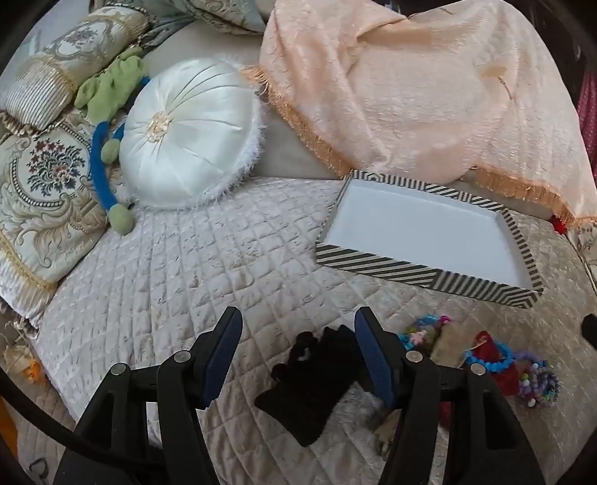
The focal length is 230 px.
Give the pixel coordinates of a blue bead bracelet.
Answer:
[489,366]

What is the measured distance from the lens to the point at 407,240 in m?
0.31

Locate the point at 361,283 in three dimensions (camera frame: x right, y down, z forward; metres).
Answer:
(0.076, 0.049, 0.267)

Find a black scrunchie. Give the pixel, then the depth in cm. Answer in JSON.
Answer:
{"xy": [313, 378], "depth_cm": 15.4}

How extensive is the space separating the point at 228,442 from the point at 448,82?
0.66 m

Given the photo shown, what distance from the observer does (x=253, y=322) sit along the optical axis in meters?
0.24

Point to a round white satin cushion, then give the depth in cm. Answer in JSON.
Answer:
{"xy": [189, 130], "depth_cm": 37.4}

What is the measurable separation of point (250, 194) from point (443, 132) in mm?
413

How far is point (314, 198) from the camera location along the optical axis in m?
0.43

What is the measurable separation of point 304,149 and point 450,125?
0.33 meters

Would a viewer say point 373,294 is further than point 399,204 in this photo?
No

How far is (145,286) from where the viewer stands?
0.28 meters

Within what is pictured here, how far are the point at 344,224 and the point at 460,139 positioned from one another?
11.84 inches

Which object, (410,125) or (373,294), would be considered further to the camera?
(410,125)

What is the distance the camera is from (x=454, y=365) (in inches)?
5.51

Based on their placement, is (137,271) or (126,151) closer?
(137,271)

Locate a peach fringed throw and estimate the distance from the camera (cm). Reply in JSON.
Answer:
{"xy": [411, 81], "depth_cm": 35.0}

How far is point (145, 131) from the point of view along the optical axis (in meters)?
0.39

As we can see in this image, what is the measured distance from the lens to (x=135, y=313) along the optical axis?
0.25 m

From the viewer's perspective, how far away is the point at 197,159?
388 millimetres

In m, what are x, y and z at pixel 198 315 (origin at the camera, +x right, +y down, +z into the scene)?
(-0.119, 0.086, 0.246)
